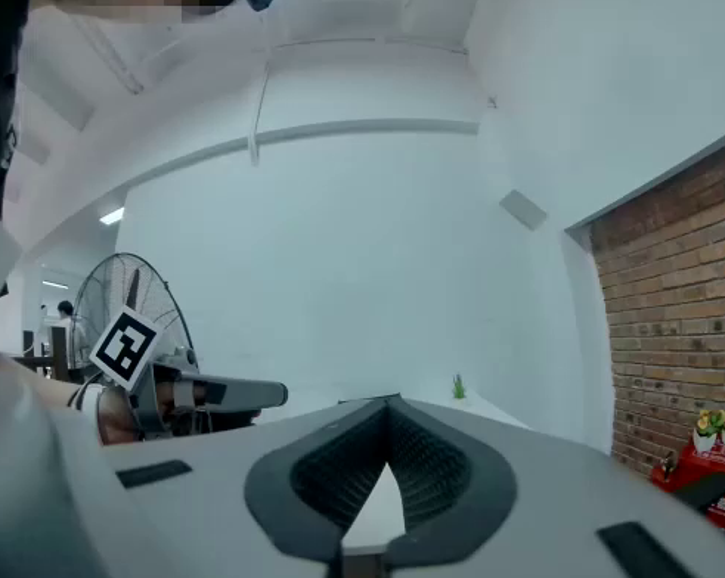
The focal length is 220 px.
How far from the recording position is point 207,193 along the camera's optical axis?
3.656ft

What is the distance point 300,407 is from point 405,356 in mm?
505

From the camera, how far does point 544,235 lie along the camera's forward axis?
884 mm

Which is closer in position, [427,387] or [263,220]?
[427,387]

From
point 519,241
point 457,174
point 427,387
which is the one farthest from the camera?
point 457,174

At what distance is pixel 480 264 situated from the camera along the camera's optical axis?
0.949m

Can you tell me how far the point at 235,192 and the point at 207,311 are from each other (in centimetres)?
64.0

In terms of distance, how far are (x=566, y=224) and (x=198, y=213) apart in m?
1.887

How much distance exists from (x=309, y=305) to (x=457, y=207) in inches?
33.41

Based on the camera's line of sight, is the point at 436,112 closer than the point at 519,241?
No

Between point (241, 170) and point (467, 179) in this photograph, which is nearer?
point (467, 179)

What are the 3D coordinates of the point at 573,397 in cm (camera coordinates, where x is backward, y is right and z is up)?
(-70.4, 96.6, -51.6)

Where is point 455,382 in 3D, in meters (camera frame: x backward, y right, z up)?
(-0.849, 0.387, -0.401)

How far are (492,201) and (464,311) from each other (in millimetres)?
620

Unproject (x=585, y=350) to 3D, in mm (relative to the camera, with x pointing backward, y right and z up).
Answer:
(-691, 988, -280)

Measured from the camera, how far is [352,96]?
1099 mm

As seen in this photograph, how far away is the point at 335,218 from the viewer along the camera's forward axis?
1.030 meters

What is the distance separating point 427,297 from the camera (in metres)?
0.938

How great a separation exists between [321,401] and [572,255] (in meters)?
1.326

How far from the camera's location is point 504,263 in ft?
3.092

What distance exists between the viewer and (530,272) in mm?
925

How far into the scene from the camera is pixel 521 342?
34.23 inches

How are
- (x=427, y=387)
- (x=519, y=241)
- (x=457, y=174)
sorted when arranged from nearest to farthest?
(x=427, y=387), (x=519, y=241), (x=457, y=174)
